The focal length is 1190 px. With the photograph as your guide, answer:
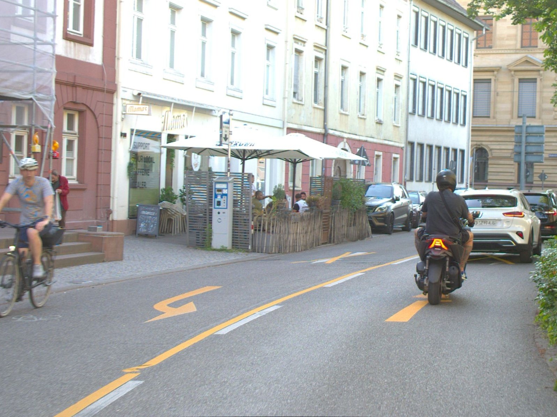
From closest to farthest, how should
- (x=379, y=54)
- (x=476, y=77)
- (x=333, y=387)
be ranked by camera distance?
(x=333, y=387), (x=379, y=54), (x=476, y=77)

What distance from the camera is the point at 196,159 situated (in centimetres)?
3410

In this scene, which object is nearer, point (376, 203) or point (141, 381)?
point (141, 381)

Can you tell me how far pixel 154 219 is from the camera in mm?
30091

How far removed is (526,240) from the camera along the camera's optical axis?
22.9m

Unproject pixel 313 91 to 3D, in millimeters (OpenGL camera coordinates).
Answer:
(1336, 4459, -45673)

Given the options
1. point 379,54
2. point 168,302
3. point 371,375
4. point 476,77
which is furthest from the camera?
point 476,77

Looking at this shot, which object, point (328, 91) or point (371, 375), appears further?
point (328, 91)

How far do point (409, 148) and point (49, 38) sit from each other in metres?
35.8

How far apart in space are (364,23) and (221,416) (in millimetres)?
44393

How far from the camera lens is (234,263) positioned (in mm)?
24139

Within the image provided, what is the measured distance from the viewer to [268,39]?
40301 millimetres

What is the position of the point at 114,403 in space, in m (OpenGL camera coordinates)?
(-1.15, -1.36, -8.36)

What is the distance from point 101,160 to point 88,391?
19.5 meters

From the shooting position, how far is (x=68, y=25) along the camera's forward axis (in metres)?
26.0

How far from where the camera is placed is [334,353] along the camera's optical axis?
10.9 meters

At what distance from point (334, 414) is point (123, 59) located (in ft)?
71.6

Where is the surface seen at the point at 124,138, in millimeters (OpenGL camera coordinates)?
(-3765, 1712, -29219)

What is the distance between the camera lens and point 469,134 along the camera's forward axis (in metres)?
70.5

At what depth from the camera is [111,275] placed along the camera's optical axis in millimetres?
19985

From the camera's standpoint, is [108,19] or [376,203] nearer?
[108,19]

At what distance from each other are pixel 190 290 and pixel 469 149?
54.8 metres

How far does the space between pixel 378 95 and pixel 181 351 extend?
4372 cm
